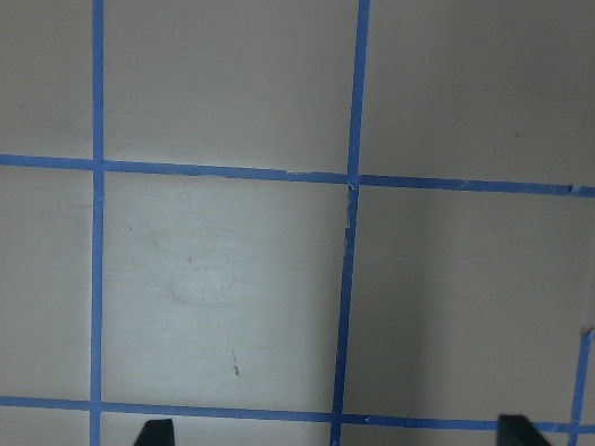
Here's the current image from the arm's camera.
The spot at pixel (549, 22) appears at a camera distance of 0.485 m.
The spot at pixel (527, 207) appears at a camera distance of 0.503 m.
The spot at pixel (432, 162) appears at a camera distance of 0.497 m.
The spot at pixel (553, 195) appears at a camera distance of 0.502 m.
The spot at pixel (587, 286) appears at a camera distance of 0.513 m.
